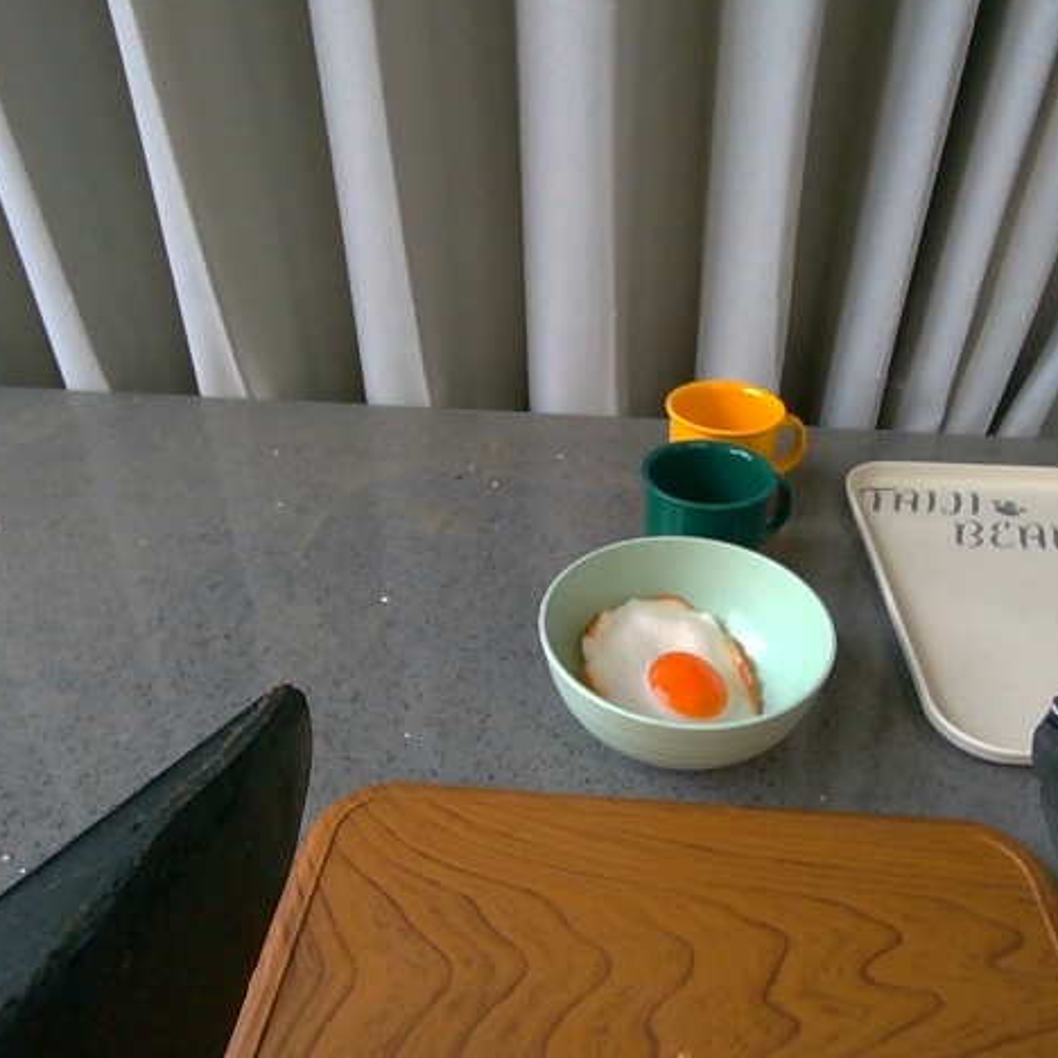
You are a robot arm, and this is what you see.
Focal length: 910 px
**Judging by the image, which way, down or up, should the wooden board @ (453, 921) go to reach the fried egg?**
Up.

**left or right: which way does the wooden board @ (453, 921) go to reach the fried egg?**
Right.

**Horizontal direction for moving the wooden board @ (453, 921) to the pale green bowl @ (762, 604)? (left/right)**
Right.

**Vertically in the image, from the wooden board @ (453, 921) to the pale green bowl @ (762, 604): up or down?**
Up.

**Would a finger opening of 20 cm be wide enough for the pale green bowl @ (762, 604)?**
Yes.

